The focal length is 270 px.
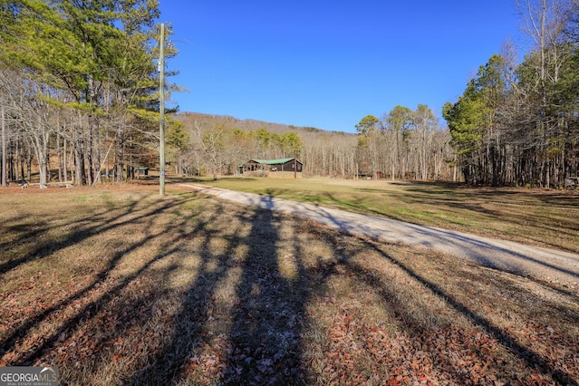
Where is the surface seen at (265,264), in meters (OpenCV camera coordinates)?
(-0.45, 1.36, 5.10)

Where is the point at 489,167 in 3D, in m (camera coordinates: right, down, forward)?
(26.26, -3.38, 34.83)

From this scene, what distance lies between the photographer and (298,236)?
7181mm

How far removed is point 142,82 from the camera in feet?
62.6

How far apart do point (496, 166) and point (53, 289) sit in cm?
3956

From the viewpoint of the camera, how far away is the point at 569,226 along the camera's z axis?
9.07 metres

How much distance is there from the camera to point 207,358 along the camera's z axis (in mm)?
2588

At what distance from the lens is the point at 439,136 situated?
2257 inches

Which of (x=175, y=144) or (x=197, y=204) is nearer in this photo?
(x=197, y=204)

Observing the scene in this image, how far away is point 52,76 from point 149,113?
5215 mm

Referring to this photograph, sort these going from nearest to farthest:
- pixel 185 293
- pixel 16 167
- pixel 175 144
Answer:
pixel 185 293 → pixel 175 144 → pixel 16 167

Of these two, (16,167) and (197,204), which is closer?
(197,204)

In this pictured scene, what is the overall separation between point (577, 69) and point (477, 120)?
15.4 m

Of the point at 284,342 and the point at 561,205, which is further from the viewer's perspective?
the point at 561,205

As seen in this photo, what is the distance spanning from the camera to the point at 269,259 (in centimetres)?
536

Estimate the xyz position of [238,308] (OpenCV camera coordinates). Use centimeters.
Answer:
(-66, 151, 349)

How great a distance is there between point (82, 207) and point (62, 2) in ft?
46.6

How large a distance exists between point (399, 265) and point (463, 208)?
36.1ft

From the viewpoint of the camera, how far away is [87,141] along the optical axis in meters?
18.6

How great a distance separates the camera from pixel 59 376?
229cm

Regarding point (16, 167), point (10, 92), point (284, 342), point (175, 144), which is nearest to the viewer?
point (284, 342)

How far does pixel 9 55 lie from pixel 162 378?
21704mm

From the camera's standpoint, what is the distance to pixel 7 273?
4.11 meters
